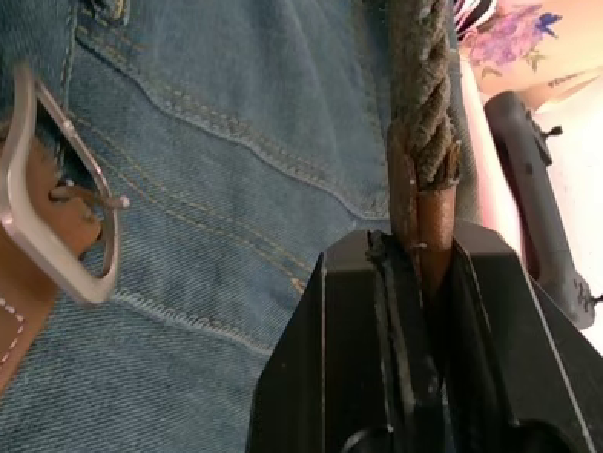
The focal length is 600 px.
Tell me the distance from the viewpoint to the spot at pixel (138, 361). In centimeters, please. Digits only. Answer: 17.8
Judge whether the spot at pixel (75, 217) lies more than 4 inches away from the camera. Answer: Yes
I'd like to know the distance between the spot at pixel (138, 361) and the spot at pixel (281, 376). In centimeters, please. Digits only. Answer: 12.3
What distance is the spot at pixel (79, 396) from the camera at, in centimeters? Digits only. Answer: 15.9
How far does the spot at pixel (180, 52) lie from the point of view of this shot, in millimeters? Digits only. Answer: 231
